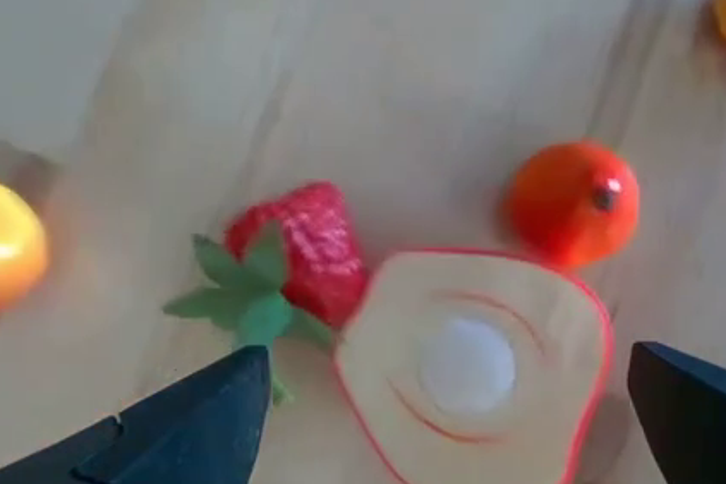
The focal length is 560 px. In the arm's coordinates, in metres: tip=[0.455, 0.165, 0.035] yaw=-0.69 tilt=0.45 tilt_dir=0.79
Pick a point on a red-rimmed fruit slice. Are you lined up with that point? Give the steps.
Red-rimmed fruit slice: pixel (474, 350)
Going straight down, the gripper lands at: (457, 360)
Error right in the picture: about 0.003 m
Error up in the picture: about 0.001 m
Picture right, in the arm's axes = (cos(yaw), sin(yaw)) = (cos(-0.69), sin(-0.69)) = (0.771, -0.637)
Picture up, in the arm's axes = (-sin(yaw), cos(yaw)) = (0.637, 0.771)
Move = error right * picture right + error up * picture up = 0.003 * (0.771, -0.637) + 0.001 * (0.637, 0.771) = (0.003, -0.001) m
Goal = tip + move = (0.455, 0.165) + (0.003, -0.001) = (0.458, 0.164) m
Length of the move = sqrt(0.003^2 + (-0.001)^2) = 0.003 m
Lined up (within 0.02 m)? 0.003 < 0.02, so yes
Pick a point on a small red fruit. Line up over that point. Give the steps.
Small red fruit: pixel (574, 198)
Going straight down, the gripper lands at: (457, 360)
Error right in the picture: about 0.027 m
Error up in the picture: about 0.035 m
Picture right, in the arm's axes = (cos(yaw), sin(yaw)) = (cos(-0.69), sin(-0.69)) = (0.771, -0.637)
Picture up, in the arm's axes = (-sin(yaw), cos(yaw)) = (0.637, 0.771)
Move = error right * picture right + error up * picture up = 0.027 * (0.771, -0.637) + 0.035 * (0.637, 0.771) = (0.043, 0.010) m
Goal = tip + move = (0.455, 0.165) + (0.043, 0.010) = (0.498, 0.175) m
Length of the move = sqrt(0.043^2 + 0.010^2) = 0.044 m
Lined up before moving (within 0.02 m)? 0.044 >= 0.02, so no
